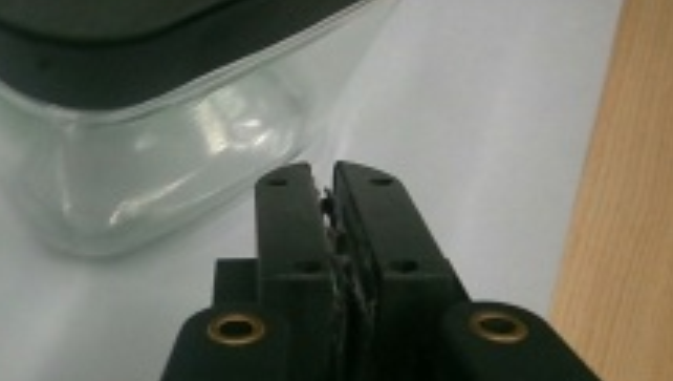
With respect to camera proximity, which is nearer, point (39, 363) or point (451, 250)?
point (39, 363)

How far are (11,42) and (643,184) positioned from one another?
181 millimetres

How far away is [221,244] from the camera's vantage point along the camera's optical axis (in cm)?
15.0

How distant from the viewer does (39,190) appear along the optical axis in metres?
0.141

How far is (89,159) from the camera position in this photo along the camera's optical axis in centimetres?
14.5

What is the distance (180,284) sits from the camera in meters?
0.143

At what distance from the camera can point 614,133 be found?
0.206m

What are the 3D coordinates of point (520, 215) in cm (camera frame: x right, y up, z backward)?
(4.6, -0.7, -17.8)

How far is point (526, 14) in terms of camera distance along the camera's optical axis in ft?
0.679

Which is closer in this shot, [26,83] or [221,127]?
[26,83]

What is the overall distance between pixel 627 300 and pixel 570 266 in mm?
18

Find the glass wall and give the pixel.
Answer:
(127, 152)

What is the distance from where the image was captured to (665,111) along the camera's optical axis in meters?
0.217

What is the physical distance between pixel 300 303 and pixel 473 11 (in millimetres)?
150

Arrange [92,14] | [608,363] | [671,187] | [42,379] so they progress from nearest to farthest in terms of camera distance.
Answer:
[92,14], [42,379], [608,363], [671,187]

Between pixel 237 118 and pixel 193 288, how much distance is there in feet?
0.137

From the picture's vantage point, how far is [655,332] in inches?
7.24

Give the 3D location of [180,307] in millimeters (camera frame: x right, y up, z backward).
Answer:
(-33, -25, -141)
